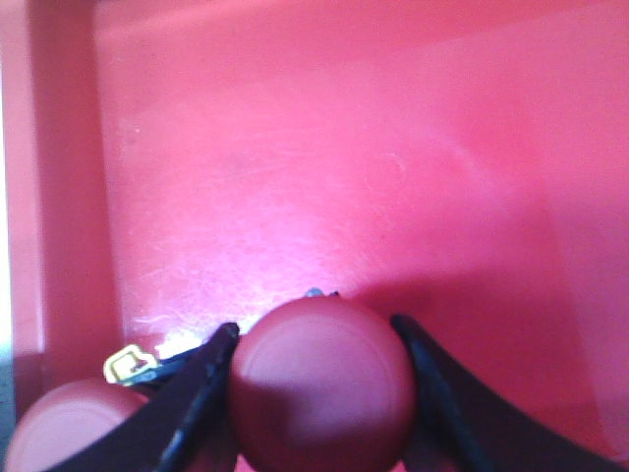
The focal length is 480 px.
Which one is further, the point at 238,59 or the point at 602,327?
the point at 238,59

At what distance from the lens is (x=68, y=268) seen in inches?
7.17

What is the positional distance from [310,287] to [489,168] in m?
0.08

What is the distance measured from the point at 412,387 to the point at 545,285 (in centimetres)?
10.6

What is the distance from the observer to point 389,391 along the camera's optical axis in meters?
0.08

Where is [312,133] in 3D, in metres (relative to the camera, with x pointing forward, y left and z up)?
(0.194, 0.000, 0.037)

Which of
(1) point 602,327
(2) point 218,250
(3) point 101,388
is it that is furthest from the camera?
(2) point 218,250

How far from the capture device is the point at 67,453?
10.5 cm

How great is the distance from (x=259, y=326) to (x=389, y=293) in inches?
3.77

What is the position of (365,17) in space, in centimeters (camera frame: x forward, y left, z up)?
(19.8, -2.2, 8.4)

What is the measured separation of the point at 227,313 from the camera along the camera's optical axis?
0.19 m

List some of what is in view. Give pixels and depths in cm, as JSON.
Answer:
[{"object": "red tray", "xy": [324, 167], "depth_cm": 19.0}, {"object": "red button", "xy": [323, 384], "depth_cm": 8.3}]

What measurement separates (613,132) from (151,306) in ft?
0.60

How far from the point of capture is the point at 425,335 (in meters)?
0.10

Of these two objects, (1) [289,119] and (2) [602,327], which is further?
(1) [289,119]

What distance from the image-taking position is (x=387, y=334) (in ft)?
0.29

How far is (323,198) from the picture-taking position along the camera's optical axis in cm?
18.8

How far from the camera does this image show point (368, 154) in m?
0.19
